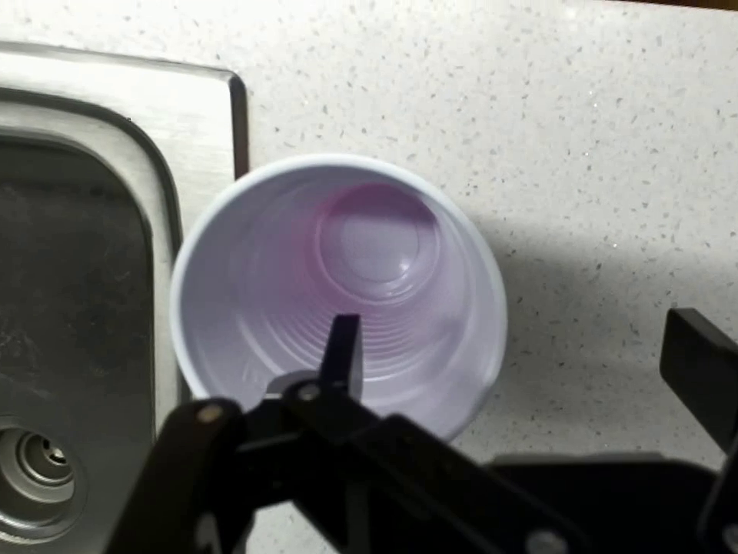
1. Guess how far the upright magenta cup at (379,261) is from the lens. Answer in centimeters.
27.0
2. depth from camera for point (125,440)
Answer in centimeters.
46.8
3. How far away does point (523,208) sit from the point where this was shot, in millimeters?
257
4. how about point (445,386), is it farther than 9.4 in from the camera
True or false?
false
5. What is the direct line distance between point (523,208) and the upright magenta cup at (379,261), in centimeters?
7.3
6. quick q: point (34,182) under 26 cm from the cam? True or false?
false
